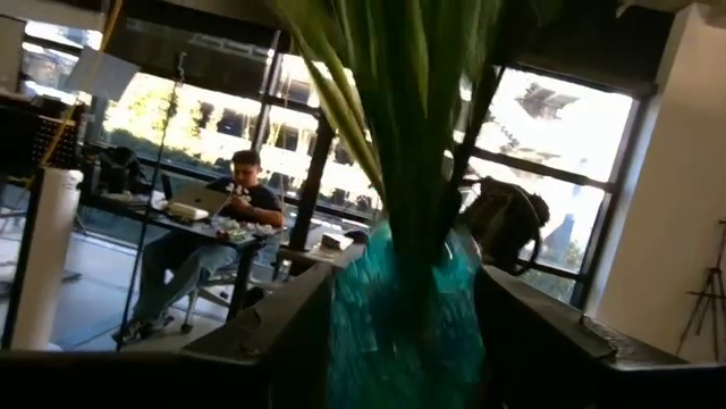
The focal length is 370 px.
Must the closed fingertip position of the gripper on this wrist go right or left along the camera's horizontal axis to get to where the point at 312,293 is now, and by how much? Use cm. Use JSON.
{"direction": "left", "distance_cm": 2.2}

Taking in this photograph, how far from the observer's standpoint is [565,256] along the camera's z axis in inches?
127.64

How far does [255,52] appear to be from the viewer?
10.426 ft

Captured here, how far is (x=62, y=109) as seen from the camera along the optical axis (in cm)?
169.9

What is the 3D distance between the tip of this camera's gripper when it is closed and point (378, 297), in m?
0.017

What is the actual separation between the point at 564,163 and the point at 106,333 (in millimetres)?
3580

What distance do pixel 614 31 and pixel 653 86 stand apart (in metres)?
0.564

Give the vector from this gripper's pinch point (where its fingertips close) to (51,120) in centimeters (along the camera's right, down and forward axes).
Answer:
(-147.9, -42.5, 158.5)

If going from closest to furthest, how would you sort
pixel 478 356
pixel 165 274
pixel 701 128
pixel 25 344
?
1. pixel 478 356
2. pixel 25 344
3. pixel 165 274
4. pixel 701 128

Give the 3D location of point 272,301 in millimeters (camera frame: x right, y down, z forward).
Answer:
(-19, 19, 74)

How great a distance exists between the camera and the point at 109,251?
3.135 metres

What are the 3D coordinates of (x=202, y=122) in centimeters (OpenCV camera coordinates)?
(-145.5, -76.2, 324.3)

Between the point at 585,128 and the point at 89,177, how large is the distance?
141.23 inches

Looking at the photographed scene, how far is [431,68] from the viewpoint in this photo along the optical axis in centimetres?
8.4

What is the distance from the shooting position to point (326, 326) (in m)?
0.091

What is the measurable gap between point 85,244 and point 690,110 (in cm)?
505.4

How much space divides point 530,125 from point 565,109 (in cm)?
31.9

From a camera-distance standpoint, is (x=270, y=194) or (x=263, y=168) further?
(x=263, y=168)

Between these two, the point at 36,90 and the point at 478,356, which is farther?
the point at 36,90

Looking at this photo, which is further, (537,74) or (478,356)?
(537,74)

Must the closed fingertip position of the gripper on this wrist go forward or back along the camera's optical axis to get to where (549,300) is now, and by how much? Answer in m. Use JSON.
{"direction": "back", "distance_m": 0.033}

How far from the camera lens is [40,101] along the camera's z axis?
1.699 meters

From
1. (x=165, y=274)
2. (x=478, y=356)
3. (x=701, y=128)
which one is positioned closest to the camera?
(x=478, y=356)

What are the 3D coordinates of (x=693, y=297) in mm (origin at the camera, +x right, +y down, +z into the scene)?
(2579, 700, 2865)

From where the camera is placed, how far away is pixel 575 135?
3.173 metres

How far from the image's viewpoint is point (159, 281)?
2.196 metres

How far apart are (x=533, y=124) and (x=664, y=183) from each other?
3.555 ft
